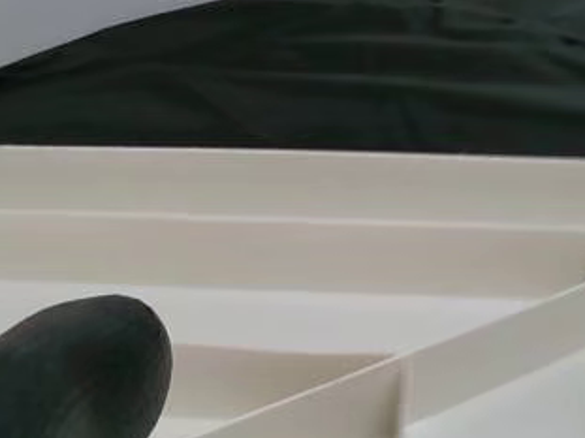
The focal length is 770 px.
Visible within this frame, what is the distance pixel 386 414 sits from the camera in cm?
20.1

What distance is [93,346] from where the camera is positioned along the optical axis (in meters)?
0.08

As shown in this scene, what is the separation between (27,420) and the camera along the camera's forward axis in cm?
6.6

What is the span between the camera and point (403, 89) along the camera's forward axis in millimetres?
495

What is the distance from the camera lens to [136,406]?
0.09 metres

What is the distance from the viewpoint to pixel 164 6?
60.5cm

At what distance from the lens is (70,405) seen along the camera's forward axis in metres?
0.07

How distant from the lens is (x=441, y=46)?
545mm
